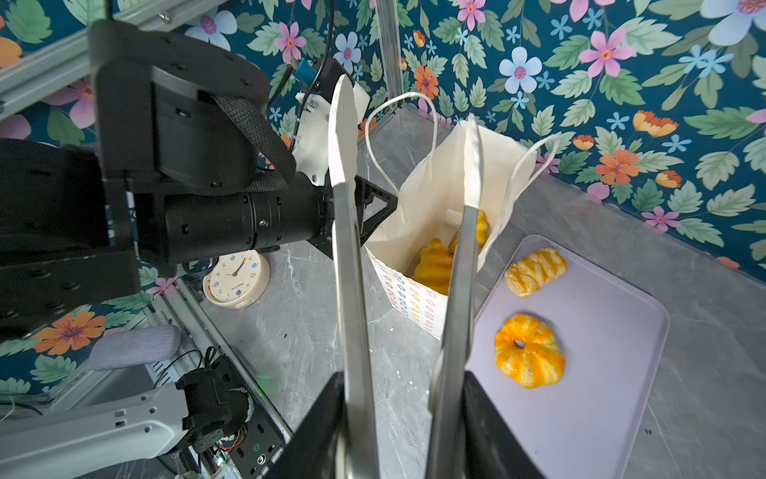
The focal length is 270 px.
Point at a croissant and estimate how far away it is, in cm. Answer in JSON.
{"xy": [528, 275], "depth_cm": 49.6}
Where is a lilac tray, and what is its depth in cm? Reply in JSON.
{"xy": [573, 421], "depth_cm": 42.2}
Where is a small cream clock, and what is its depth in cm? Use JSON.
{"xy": [235, 283], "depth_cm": 56.0}
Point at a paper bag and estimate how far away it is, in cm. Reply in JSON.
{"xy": [427, 216], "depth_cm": 43.7}
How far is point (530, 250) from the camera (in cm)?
55.9
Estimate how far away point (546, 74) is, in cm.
52.6
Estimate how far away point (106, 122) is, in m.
0.113
